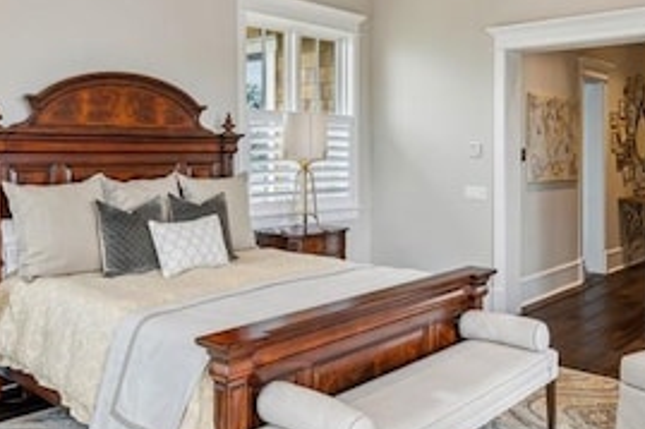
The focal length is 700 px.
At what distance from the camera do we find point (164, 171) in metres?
4.80

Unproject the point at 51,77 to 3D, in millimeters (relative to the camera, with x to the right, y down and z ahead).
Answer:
(-1700, -858, 4230)

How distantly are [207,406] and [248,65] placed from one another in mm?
3631

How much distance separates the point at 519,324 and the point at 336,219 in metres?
3.06

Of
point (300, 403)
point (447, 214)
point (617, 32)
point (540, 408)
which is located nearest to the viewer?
point (300, 403)

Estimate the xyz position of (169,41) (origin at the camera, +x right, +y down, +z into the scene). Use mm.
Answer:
(-1114, -1250, 4915)

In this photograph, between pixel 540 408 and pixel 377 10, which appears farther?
pixel 377 10

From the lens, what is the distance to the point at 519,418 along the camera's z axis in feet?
12.7

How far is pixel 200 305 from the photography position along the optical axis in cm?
310

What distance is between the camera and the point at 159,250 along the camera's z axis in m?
3.82

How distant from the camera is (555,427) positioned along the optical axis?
365 cm

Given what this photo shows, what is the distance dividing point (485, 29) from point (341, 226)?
210 centimetres

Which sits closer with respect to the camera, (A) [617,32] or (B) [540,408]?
(B) [540,408]

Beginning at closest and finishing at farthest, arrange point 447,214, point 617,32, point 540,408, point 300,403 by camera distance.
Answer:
point 300,403 < point 540,408 < point 617,32 < point 447,214

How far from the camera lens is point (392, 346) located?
324 cm

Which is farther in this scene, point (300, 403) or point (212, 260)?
point (212, 260)

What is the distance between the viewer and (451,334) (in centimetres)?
365

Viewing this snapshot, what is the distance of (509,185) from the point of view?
5919 mm

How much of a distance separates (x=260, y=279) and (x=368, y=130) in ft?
10.7

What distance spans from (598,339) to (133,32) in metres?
4.08

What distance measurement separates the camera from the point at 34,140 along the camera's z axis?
4046 millimetres

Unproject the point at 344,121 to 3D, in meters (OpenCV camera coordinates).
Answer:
(0.18, -0.87, 6.39)

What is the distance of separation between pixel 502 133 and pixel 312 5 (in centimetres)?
190
